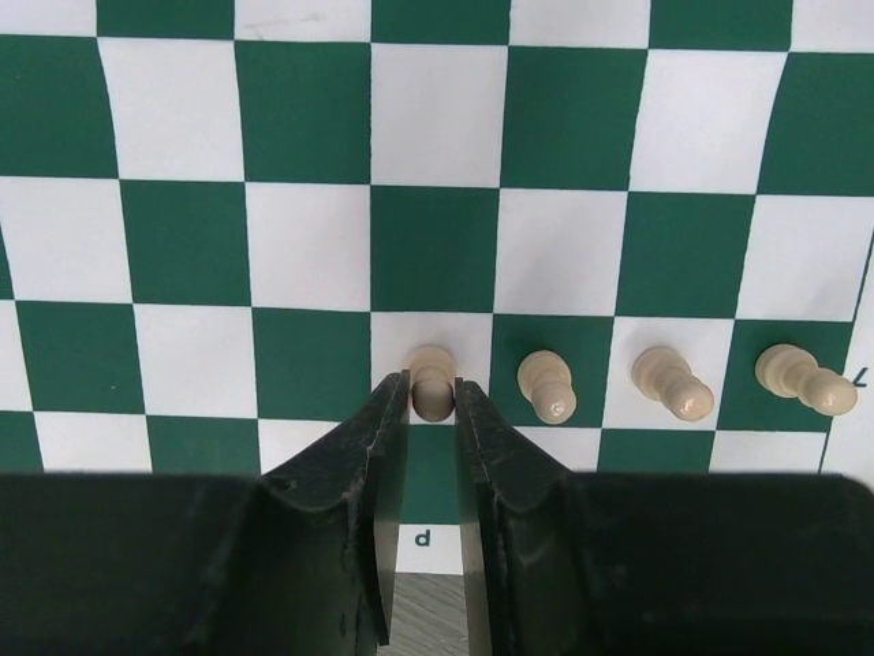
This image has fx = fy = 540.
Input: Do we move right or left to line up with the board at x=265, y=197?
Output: left
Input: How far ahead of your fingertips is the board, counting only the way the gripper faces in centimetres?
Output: 4.5 cm
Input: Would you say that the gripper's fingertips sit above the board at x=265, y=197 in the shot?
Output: no
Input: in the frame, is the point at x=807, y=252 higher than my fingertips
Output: yes
